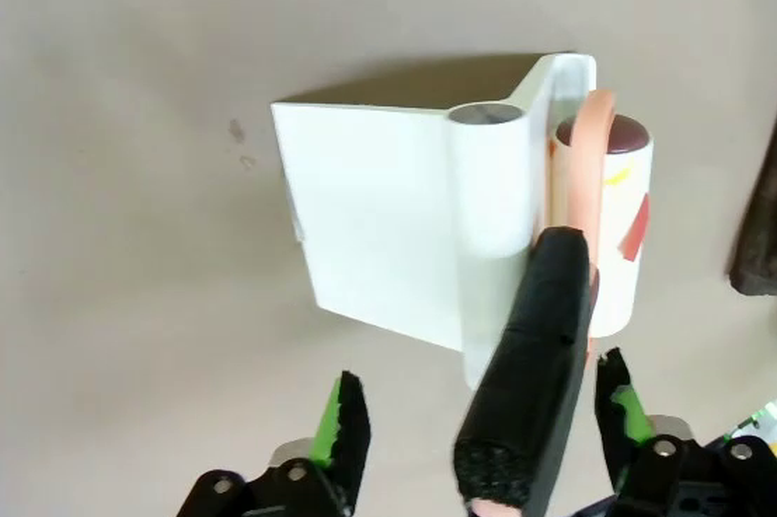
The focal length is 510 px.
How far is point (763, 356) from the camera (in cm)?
43.7
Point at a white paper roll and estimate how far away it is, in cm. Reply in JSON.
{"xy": [490, 135], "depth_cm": 14.0}
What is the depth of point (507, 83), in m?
0.230
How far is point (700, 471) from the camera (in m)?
0.090
